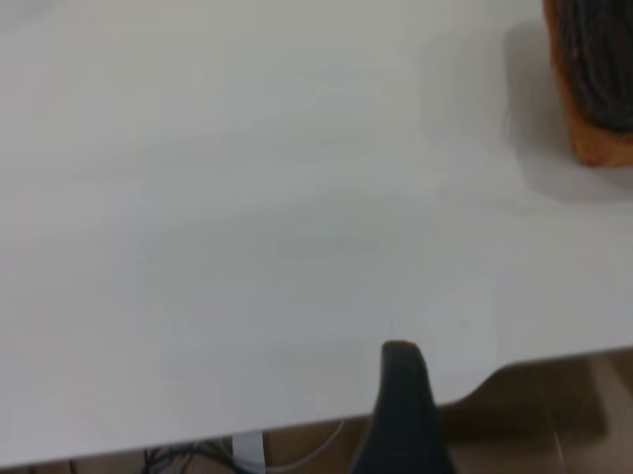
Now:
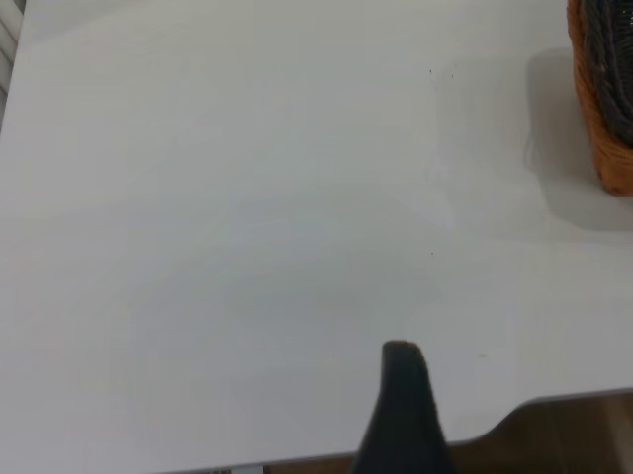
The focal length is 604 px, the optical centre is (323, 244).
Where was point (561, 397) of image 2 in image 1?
[538, 359]
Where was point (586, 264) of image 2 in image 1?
[560, 234]
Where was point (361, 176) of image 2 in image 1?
[348, 156]
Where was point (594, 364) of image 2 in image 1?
[568, 328]
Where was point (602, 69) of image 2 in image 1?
[575, 53]
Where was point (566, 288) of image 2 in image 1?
[542, 258]
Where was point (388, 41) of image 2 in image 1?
[369, 18]
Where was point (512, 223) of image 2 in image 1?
[492, 198]
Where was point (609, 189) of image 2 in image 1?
[584, 161]
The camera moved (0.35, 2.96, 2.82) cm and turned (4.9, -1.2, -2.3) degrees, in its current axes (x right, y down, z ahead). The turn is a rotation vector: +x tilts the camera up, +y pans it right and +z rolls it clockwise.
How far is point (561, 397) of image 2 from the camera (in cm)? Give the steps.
Same point in image 1: (538, 359)
Lens distortion: small
Without the rotation = (538, 359) rotated by (-4.9, 1.2, 2.3) degrees = (551, 424)
Shift in y = 424 − 397 = 27 px
Pixels from centre = 424 − 244 = 180 px
Depth = (focal length × move down − pixels from centre × move ahead) ÷ shift = (604 × 2.96 − 180 × 2.82) ÷ 27 = (1787.84 − 507.6) ÷ 27 = 1280.24 ÷ 27 = 47.4 cm
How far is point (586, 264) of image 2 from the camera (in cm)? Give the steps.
Same point in image 1: (560, 234)
Lens distortion: small
Without the rotation = (560, 234) rotated by (-4.9, 1.2, 2.3) degrees = (575, 296)
Shift in y = 296 − 264 = 32 px
Pixels from centre = 296 − 244 = 52 px
Depth = (focal length × move down − pixels from centre × move ahead) ÷ shift = (604 × 2.96 − 52 × 2.82) ÷ 32 = (1787.84 − 146.64) ÷ 32 = 1641.2 ÷ 32 = 51.3 cm
